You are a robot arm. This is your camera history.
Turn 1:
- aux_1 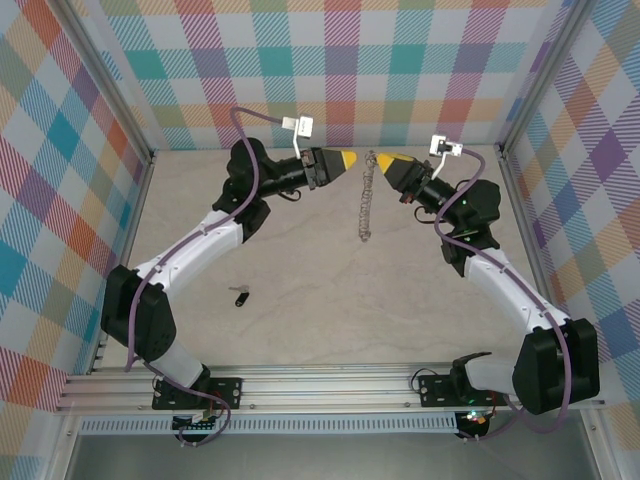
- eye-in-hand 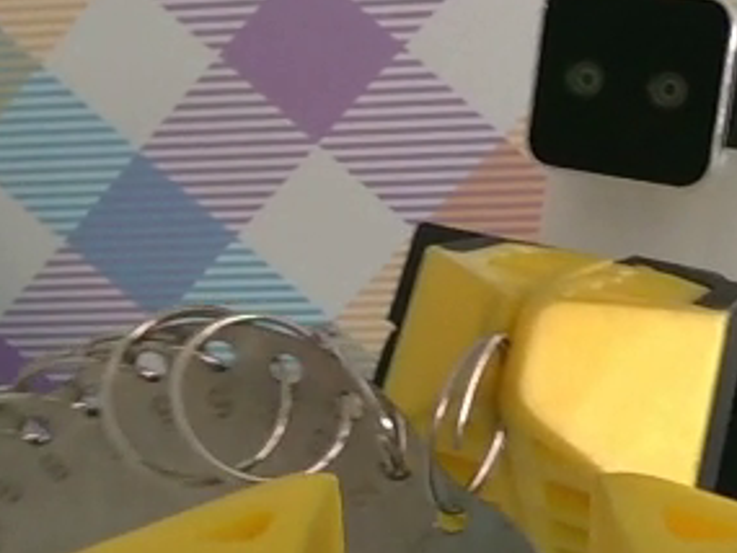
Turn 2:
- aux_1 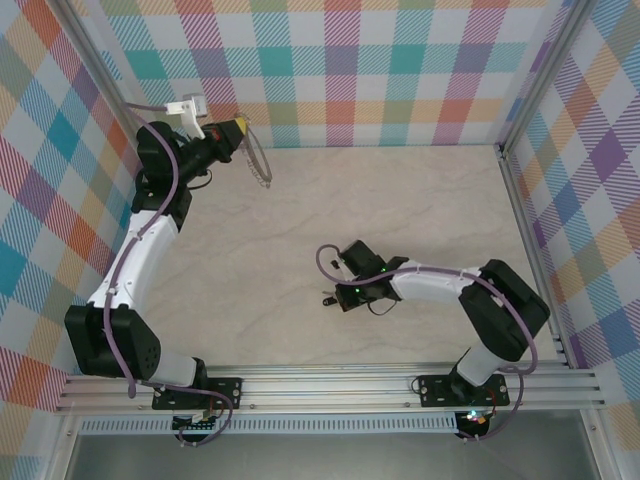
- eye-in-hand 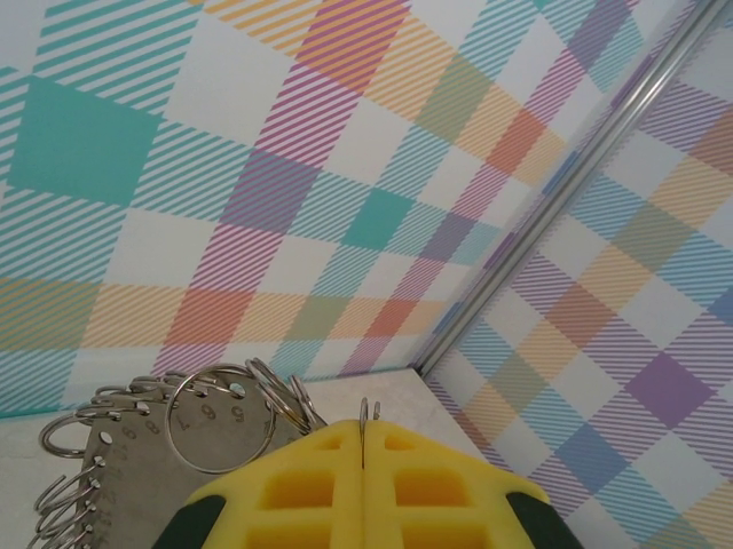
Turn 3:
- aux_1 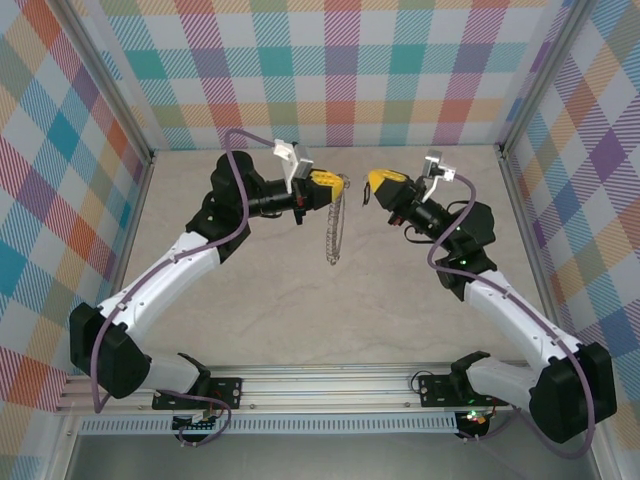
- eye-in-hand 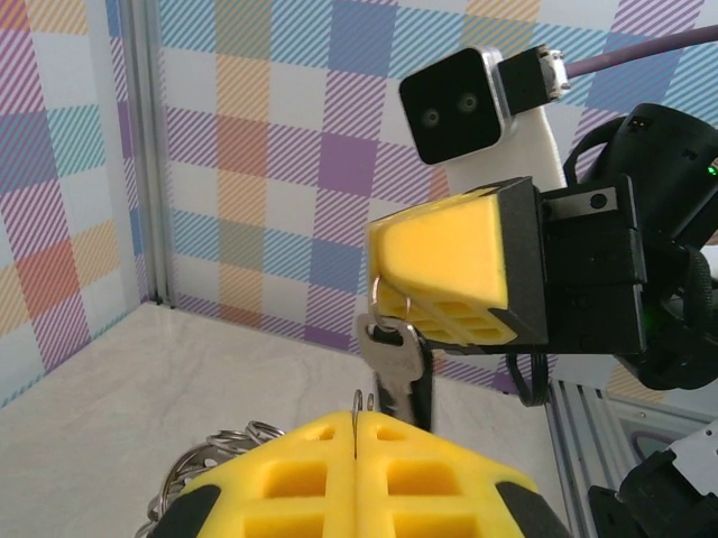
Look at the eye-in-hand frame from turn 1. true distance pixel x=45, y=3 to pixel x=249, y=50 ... 6 inches.
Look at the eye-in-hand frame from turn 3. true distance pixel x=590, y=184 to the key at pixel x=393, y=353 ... 4 inches.
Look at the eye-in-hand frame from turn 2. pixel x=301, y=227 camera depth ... 21 inches.
